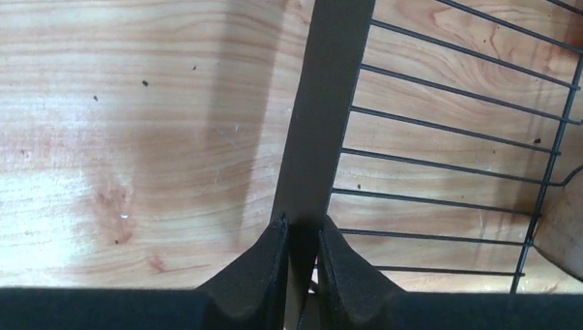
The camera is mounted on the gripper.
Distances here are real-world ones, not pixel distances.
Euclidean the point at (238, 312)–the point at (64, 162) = 127 mm
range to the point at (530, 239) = 261 mm
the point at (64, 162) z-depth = 163 mm
